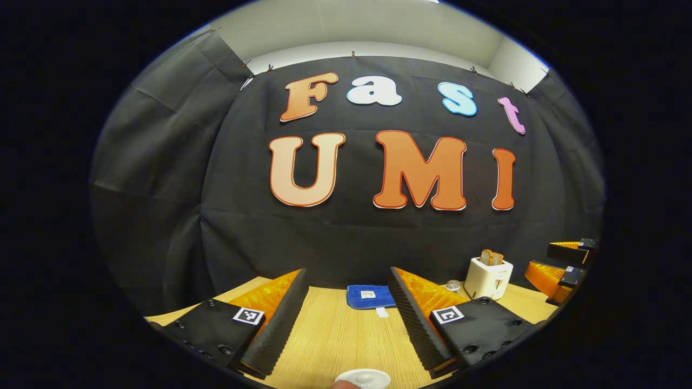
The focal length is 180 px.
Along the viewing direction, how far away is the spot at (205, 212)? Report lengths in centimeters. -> 57.0 cm
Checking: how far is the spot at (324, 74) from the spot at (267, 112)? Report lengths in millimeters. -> 352 mm
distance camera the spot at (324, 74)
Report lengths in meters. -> 0.637 m
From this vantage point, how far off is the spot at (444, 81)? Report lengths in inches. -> 21.9 in
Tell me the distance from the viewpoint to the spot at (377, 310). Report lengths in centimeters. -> 44.8 cm
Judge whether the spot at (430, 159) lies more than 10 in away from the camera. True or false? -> true
